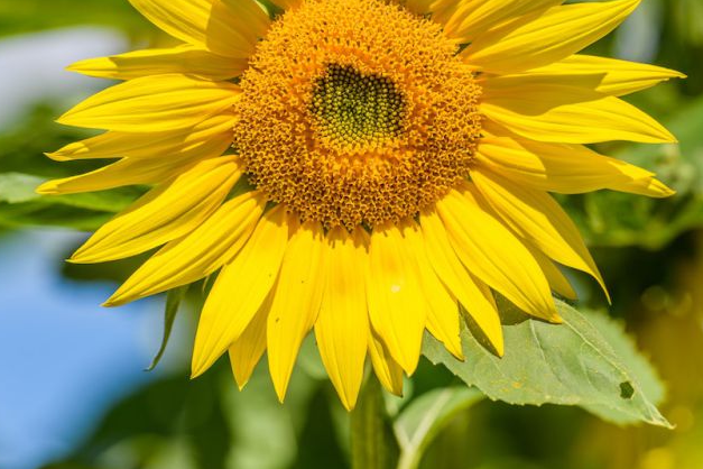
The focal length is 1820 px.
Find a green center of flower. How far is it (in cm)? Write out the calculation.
Pixel: (357, 106)
Edge pixels: (312, 92), (404, 121)
Size in pixels = sqrt((404 - 312)^2 + (121 - 92)^2) = 96 px
True size ≈ 2.6 cm
Distance = focal length * true size / size in pixels = 1820 * 2.6 / 96 = 49.3 cm
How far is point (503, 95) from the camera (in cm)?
47.9
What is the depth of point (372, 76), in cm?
48.4
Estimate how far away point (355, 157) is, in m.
0.48
